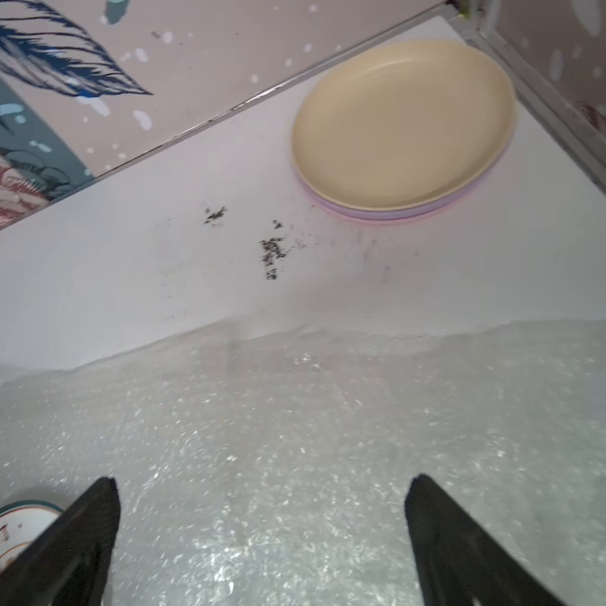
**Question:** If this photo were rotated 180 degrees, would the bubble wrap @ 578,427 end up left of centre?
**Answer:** yes

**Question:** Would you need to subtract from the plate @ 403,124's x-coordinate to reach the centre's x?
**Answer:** yes

